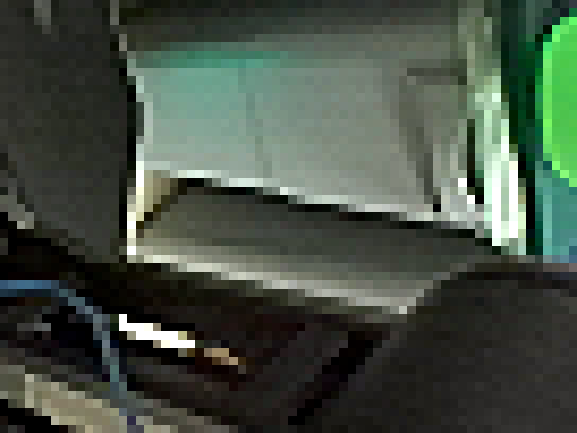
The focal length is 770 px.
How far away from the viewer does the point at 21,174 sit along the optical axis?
673 mm

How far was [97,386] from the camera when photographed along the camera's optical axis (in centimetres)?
34.8

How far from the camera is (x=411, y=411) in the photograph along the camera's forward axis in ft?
0.718

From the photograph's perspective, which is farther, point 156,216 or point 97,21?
point 156,216

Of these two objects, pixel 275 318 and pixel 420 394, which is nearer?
pixel 420 394

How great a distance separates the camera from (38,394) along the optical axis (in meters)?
0.383

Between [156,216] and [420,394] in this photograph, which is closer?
[420,394]

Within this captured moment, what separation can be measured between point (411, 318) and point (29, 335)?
8.98 inches

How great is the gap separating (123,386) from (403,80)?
1.753 ft

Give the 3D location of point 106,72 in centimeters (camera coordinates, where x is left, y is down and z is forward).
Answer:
(18.5, -14.8, 76.5)

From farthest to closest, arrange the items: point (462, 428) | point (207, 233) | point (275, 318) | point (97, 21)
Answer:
point (207, 233), point (97, 21), point (275, 318), point (462, 428)

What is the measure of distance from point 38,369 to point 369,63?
0.531 meters

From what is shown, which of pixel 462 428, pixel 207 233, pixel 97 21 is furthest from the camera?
pixel 207 233

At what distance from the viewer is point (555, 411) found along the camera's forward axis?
220 millimetres

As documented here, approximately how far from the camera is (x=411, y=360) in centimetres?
23.8

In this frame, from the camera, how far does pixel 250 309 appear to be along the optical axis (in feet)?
1.219

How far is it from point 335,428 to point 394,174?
662 millimetres

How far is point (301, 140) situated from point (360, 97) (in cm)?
10.7

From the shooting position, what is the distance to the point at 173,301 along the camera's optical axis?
429 millimetres

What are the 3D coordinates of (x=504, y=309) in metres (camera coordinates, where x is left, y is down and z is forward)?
(-0.061, 0.026, 0.247)

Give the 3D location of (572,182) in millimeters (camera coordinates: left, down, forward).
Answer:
(-259, -35, 798)

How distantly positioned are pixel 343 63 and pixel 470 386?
0.633 meters

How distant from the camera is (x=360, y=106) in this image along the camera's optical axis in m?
0.835
